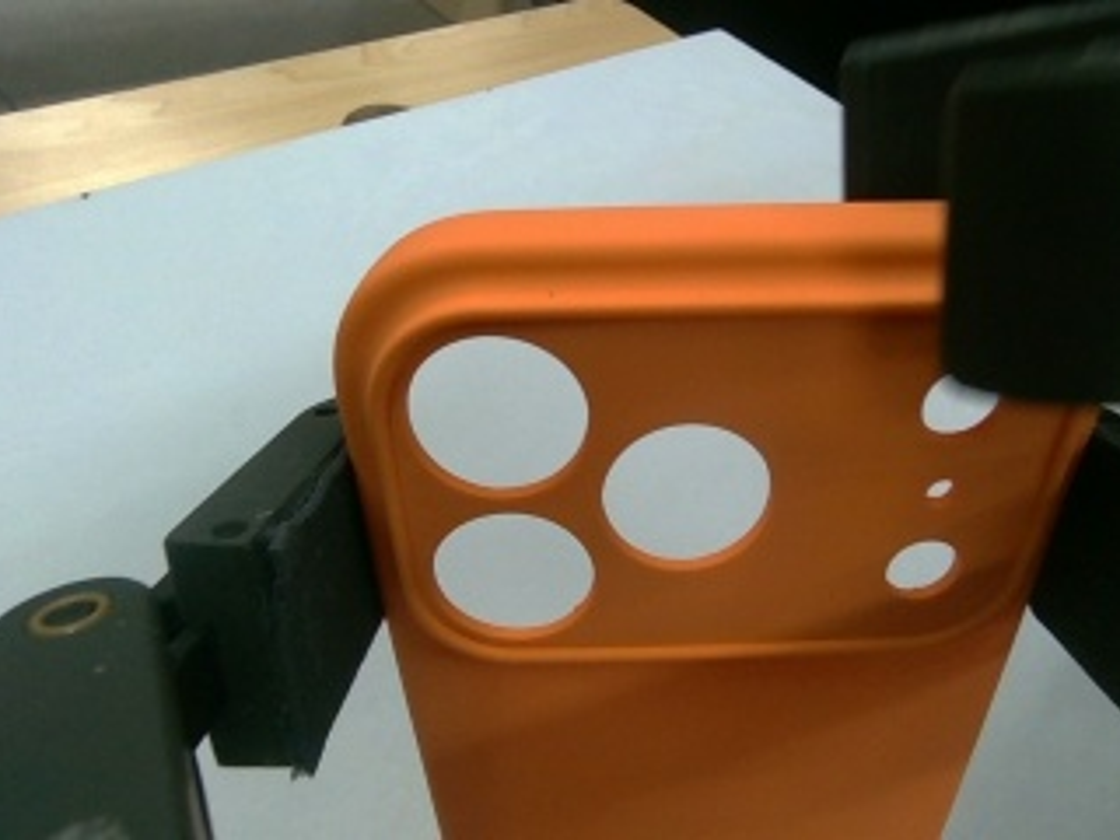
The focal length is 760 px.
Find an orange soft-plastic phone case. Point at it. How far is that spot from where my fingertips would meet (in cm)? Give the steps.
Where the fingertips would meet: pixel (686, 433), depth ≈ 11.2 cm
Orange soft-plastic phone case: pixel (750, 694), depth ≈ 8.2 cm
Ahead = object depth - fingertip depth = 8.2 - 11.2 = -3.0 cm
Right of the fingertips ≈ 0.4 cm
Down from the fingertips ≈ 2.8 cm
Straight-line distance = sqrt(ahead^2 + right^2 + down^2) = sqrt((-3.0)^2 + 0.4^2 + 2.8^2) = 4.1 cm
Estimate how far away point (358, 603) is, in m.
0.076
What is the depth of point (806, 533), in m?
0.071
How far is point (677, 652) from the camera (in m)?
0.078
